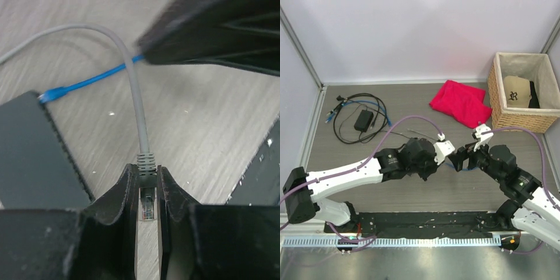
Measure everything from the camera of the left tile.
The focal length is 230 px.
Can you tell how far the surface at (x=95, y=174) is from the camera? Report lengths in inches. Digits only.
12.0

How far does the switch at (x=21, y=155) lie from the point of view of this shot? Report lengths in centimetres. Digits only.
28.4

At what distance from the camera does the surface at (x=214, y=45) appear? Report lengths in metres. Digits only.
0.073

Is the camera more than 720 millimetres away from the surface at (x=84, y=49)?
no

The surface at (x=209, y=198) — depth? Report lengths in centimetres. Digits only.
30.0

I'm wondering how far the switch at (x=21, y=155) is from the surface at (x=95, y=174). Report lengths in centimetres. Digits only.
9.2

